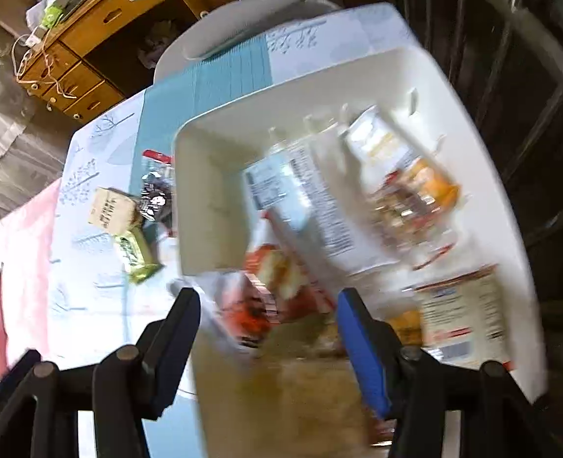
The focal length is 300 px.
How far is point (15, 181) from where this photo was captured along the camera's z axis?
4.154ft

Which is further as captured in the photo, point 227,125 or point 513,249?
point 227,125

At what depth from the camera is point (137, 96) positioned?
1.510 feet

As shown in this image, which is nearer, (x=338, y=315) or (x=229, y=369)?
(x=338, y=315)

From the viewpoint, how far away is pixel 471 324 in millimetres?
174

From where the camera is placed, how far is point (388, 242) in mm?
236

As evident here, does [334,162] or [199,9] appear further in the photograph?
[199,9]

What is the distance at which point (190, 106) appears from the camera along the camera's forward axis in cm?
40.0

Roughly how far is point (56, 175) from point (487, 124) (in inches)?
77.89

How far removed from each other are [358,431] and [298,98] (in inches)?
11.26

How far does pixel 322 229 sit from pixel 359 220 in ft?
0.103

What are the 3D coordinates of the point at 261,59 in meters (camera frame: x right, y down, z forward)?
(-0.026, -0.242, 0.380)

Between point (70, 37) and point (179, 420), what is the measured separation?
4.178 ft

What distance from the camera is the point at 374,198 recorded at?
0.250 m

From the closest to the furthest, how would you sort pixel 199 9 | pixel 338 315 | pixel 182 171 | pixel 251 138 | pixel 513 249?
1. pixel 338 315
2. pixel 513 249
3. pixel 182 171
4. pixel 251 138
5. pixel 199 9

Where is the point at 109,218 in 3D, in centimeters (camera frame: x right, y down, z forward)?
(-24.6, -1.3, 38.0)

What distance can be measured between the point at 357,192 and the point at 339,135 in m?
0.064

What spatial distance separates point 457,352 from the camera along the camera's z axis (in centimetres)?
17.0

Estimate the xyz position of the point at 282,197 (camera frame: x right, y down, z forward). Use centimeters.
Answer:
(0.1, -2.9, 27.5)

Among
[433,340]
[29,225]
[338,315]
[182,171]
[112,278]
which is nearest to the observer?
[338,315]

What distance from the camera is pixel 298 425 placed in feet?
0.622

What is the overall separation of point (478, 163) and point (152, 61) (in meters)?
1.542

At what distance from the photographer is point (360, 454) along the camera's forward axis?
0.177 m
